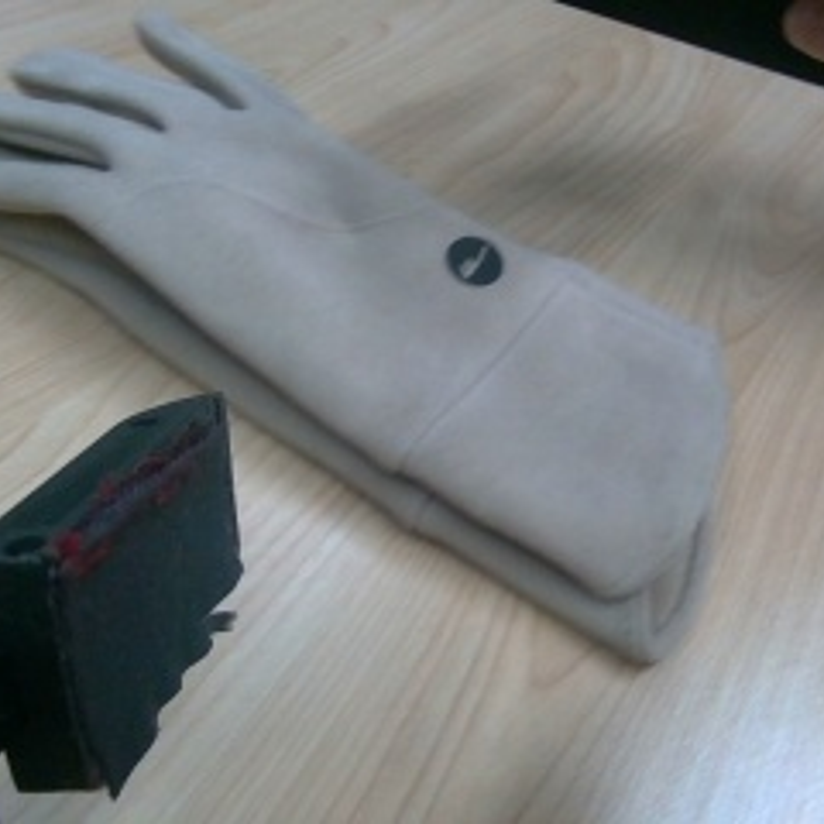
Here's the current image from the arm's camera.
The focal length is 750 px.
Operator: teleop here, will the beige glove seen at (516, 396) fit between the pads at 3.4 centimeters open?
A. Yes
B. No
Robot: B
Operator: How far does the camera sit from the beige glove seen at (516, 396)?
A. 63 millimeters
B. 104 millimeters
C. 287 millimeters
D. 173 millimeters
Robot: D
